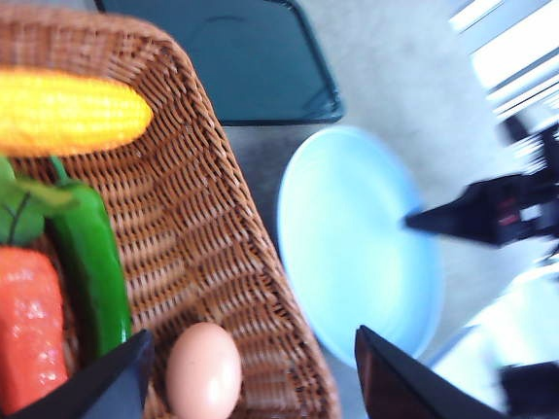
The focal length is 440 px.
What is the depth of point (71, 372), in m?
0.245
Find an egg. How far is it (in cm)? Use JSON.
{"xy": [203, 371], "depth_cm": 24.9}
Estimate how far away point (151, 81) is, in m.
0.309
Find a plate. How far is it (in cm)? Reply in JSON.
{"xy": [359, 267], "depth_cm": 44.3}
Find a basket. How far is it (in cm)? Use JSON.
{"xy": [199, 260], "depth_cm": 30.7}
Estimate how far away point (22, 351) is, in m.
0.202
